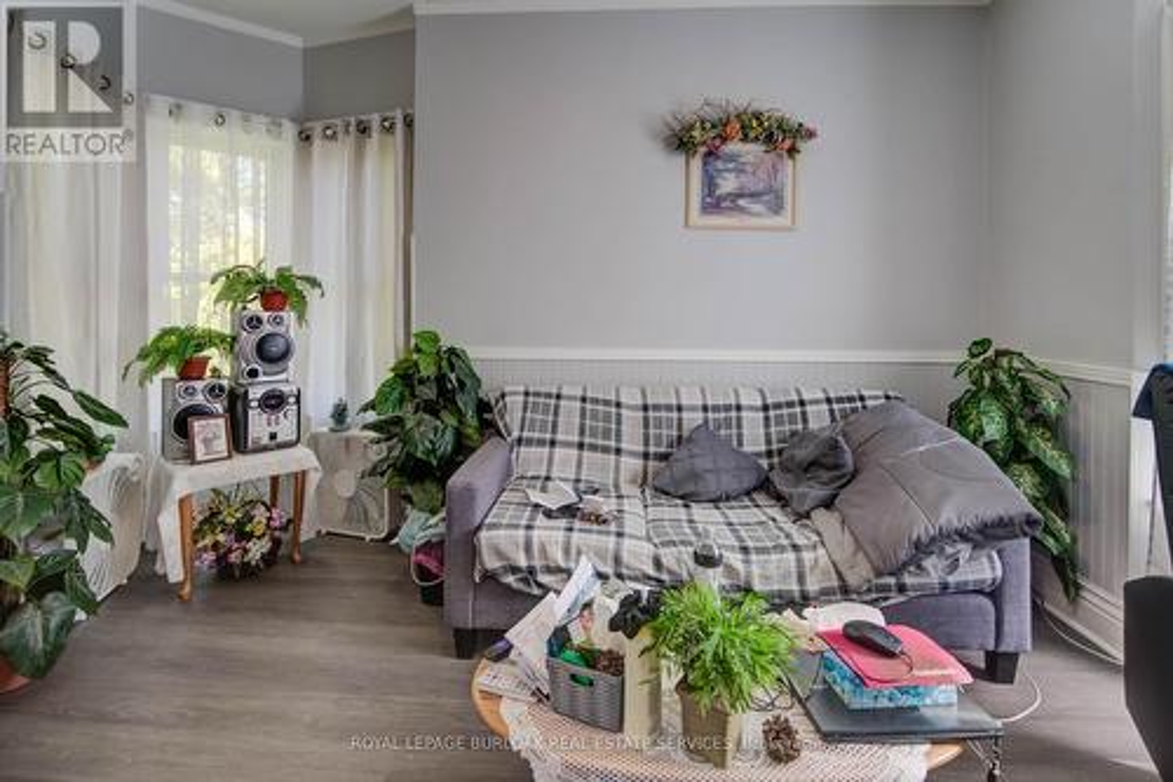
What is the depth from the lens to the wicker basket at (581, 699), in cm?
121.3
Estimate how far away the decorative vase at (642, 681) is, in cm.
116.4
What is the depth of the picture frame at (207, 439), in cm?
283.4
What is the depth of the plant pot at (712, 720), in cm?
112.4
